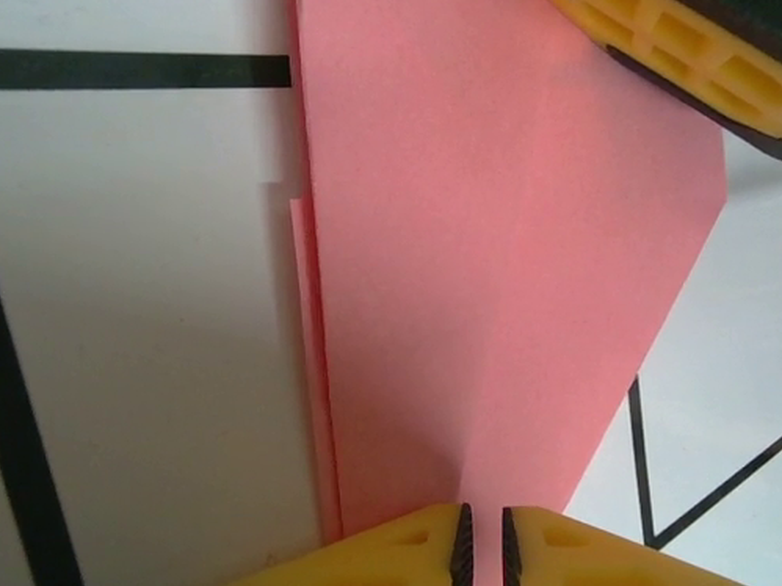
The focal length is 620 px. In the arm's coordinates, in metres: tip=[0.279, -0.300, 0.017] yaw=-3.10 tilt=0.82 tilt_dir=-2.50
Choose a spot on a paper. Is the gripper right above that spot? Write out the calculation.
Paper: pixel (481, 242)
Where the gripper would land: (452, 517)
Offset right in the picture ≈ 0.005 m
Offset up in the picture ≈ 0.045 m
Picture right, in the arm's axes = (cos(yaw), sin(yaw)) = (cos(-3.10), sin(-3.10)) = (-0.999, -0.042)
Picture up, in the arm's axes = (-sin(yaw), cos(yaw)) = (0.042, -0.999)
Move = offset right × picture right + offset up × picture up = 0.005 × (-0.999, -0.042) + 0.045 × (0.042, -0.999) = (-0.003, -0.045) m
Goal = tip + move = (0.279, -0.300) + (-0.003, -0.045) = (0.276, -0.345) m
Length of the move = √((-0.003)² + (-0.045)²) = 0.045 m
Lined up (within 0.02 m)? 0.045 ≥ 0.02, so no
